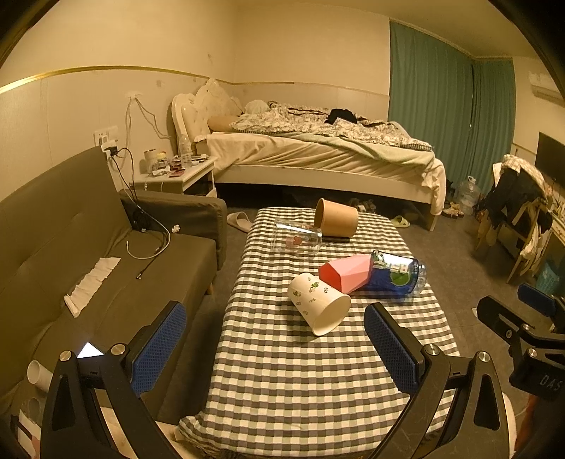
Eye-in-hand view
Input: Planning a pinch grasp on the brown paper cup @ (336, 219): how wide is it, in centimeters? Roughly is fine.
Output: 8cm
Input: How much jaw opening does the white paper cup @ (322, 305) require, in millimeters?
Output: 58mm
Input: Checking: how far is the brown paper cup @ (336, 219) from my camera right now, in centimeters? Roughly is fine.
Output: 46cm
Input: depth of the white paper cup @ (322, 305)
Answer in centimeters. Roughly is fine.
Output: 27cm
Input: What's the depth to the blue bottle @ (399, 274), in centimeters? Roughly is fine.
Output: 33cm
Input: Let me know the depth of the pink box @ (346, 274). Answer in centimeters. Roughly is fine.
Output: 33cm
